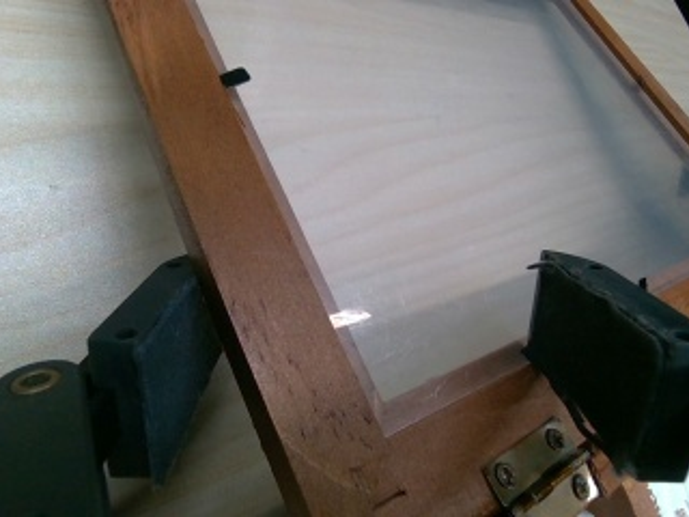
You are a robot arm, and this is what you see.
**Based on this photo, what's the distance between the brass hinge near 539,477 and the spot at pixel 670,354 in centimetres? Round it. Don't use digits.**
four centimetres

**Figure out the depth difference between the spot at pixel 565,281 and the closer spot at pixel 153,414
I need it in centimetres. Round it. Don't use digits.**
two centimetres

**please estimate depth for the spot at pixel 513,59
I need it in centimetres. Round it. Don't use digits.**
twenty-four centimetres

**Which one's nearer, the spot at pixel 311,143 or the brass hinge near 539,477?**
the brass hinge near 539,477

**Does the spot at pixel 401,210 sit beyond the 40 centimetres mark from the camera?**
no

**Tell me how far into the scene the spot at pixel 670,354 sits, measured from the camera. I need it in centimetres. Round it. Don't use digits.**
six centimetres

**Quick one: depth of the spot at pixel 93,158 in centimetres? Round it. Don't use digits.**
eleven centimetres

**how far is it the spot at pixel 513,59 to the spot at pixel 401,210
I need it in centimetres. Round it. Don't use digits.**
thirteen centimetres

